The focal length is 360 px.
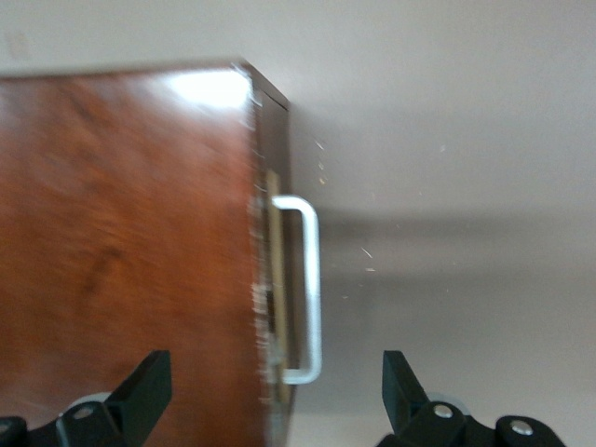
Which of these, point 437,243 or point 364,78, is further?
point 437,243

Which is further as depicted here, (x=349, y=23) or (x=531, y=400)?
(x=531, y=400)

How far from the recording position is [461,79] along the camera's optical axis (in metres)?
0.393

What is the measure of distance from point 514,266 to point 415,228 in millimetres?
130

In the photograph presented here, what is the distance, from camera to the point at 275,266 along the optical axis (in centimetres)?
27.6

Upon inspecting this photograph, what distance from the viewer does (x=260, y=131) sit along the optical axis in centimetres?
22.9

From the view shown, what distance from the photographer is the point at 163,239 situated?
0.240 m

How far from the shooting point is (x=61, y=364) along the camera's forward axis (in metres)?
0.269

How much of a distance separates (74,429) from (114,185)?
16.9 cm

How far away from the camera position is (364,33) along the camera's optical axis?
39.0 cm

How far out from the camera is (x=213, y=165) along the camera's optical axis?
22.6cm

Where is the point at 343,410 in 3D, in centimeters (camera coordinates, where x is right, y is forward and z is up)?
(5.9, 49.8, -25.4)

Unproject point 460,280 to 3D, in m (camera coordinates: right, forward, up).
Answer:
(0.197, 0.445, -0.066)

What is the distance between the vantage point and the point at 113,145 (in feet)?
0.749

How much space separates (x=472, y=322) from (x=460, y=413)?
0.397m

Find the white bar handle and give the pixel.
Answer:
[308, 289]

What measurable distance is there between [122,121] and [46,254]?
11.1cm

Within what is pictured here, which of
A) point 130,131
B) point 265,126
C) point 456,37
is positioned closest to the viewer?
point 130,131
